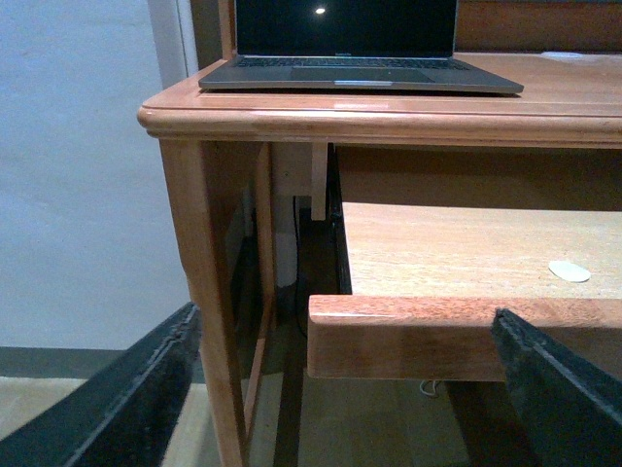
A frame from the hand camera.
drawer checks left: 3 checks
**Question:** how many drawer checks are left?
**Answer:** 3 checks

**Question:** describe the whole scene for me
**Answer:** A wooden desk stands near a pale blue-grey panel, with an open laptop on top. Below the desktop, a wooden drawer or shelf sticks out with a small pale flat piece on it. Dark blurry gripper fingers show at the lower left and right edges.

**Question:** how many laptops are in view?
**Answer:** There is one laptop.

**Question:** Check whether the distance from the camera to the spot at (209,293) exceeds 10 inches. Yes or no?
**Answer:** yes

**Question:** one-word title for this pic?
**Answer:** Desk

